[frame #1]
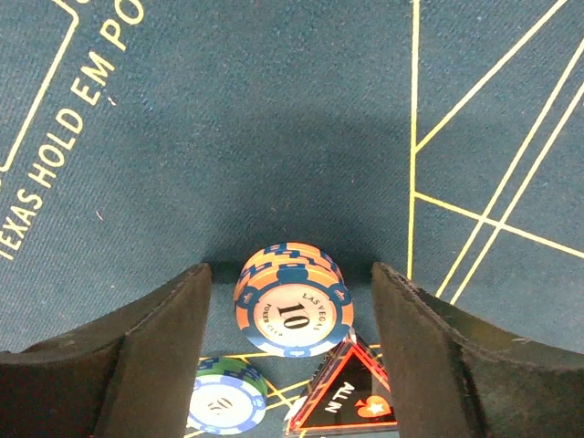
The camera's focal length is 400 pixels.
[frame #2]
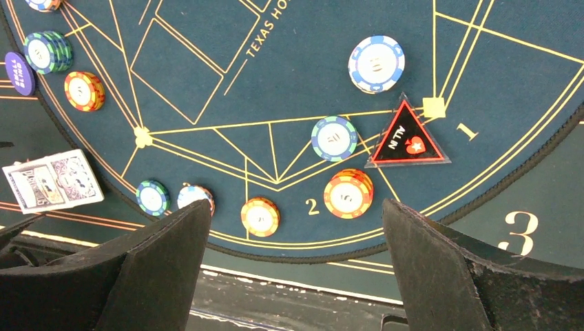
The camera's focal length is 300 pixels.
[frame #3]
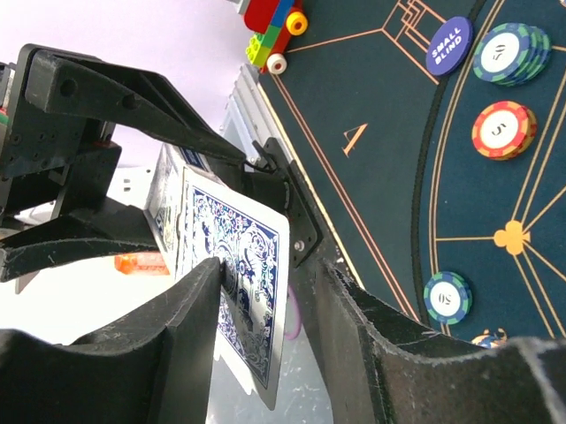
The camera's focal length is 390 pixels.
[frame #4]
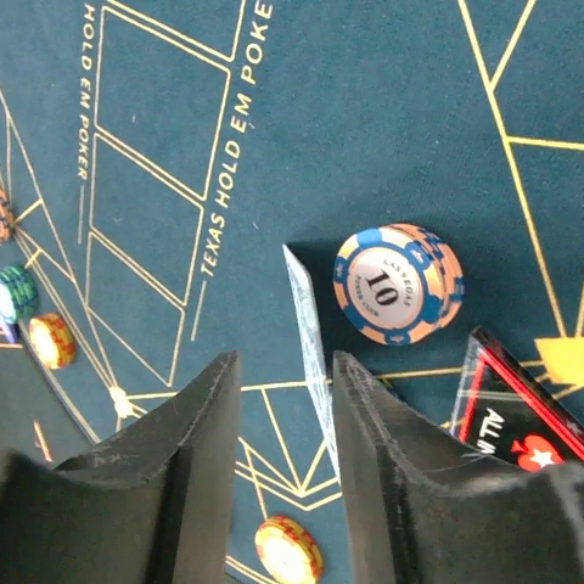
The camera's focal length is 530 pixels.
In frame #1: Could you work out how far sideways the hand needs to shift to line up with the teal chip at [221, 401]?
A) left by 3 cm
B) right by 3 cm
A)
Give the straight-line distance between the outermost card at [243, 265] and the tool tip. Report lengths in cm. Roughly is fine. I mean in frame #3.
2 cm
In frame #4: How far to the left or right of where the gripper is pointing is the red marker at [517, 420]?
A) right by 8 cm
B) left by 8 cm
A)
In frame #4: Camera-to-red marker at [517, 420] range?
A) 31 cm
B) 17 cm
B)
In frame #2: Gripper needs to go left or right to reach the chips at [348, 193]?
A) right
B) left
A)
